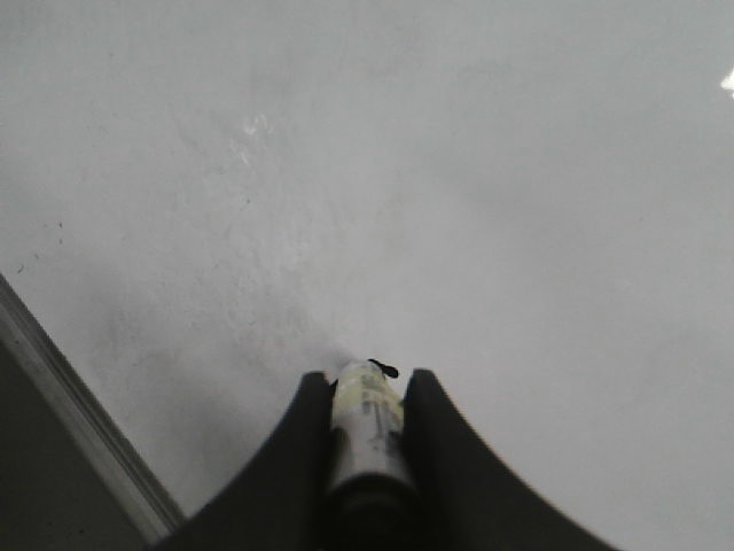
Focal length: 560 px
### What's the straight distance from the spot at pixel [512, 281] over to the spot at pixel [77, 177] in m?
0.196 m

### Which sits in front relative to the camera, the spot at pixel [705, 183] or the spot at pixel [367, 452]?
the spot at pixel [367, 452]

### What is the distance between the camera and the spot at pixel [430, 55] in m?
0.197 m

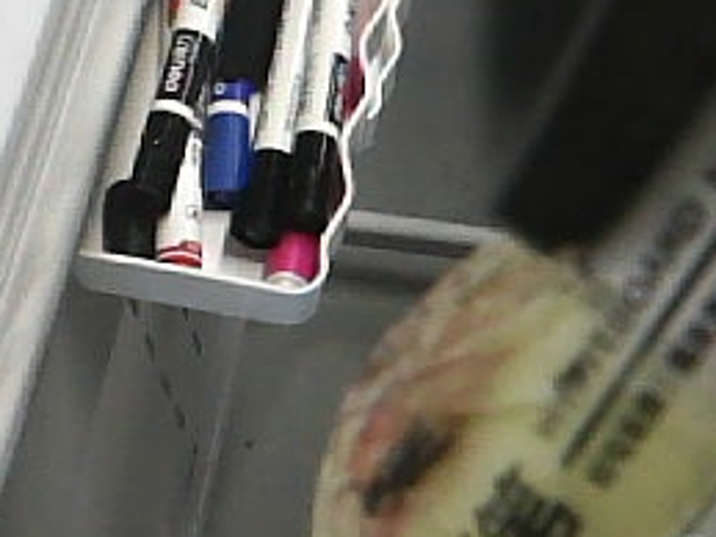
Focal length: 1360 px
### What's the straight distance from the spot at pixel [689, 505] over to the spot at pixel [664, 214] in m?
0.019 m

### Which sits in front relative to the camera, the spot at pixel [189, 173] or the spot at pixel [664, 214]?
the spot at pixel [664, 214]

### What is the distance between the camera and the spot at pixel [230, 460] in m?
1.123 m

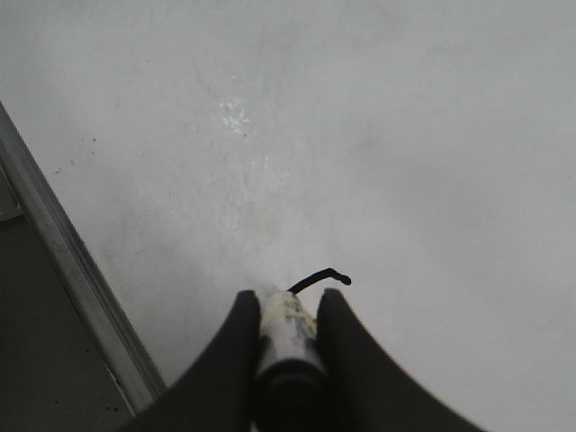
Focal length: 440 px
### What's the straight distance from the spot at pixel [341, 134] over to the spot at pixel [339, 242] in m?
0.049 m

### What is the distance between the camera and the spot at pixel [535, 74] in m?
0.171 m

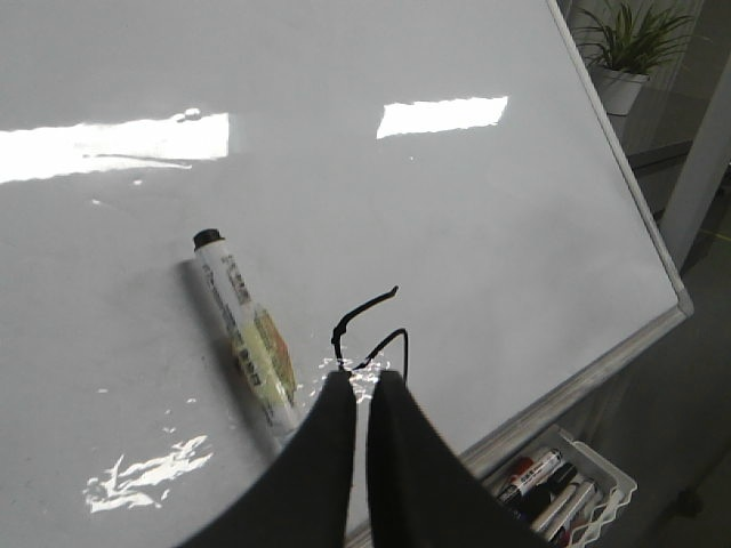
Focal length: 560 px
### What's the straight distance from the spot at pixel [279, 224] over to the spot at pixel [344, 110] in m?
0.106 m

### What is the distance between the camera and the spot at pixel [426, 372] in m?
0.365 m

